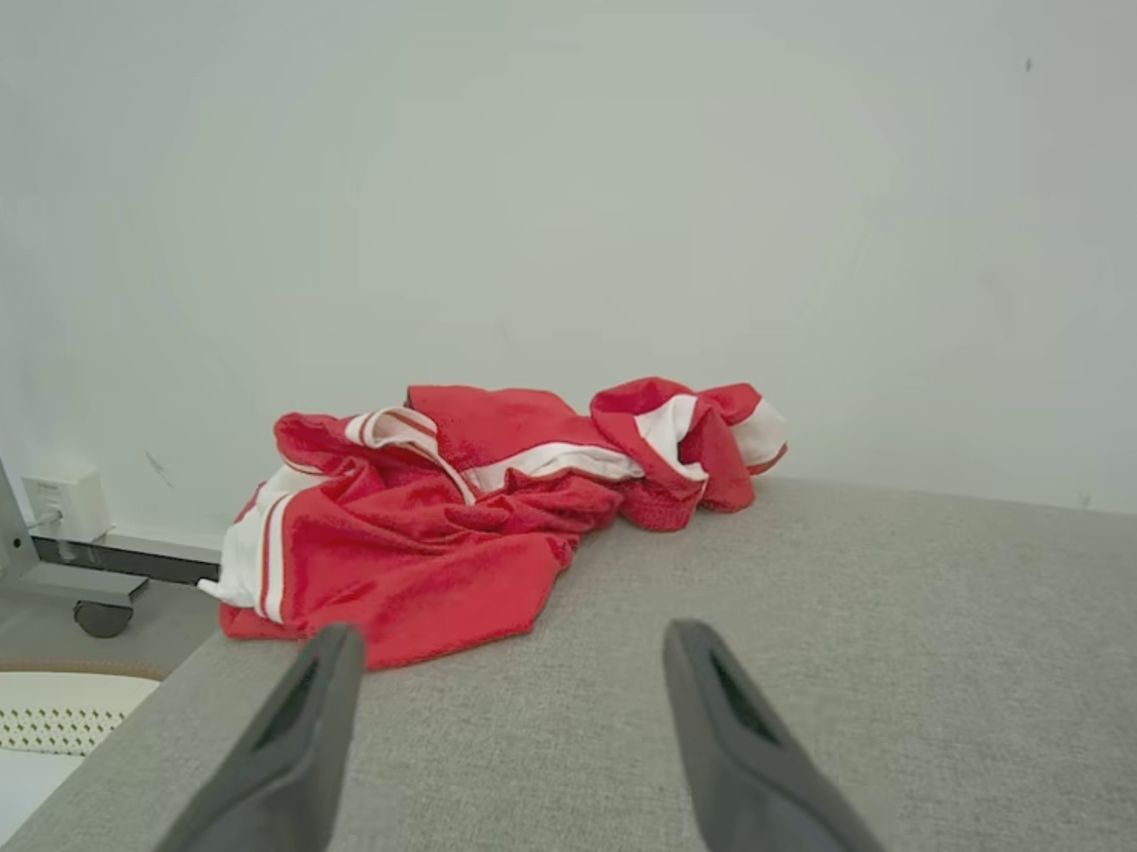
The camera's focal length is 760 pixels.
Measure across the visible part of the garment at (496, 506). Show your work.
Actual size ≈ 29.9 cm
Edge pixels: (221, 567), (784, 443)
Apparent size = √((784 − 221)² + (567 − 443)²) = 576 px
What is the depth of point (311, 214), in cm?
74.3
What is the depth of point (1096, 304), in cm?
57.0
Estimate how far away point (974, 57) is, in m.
0.52
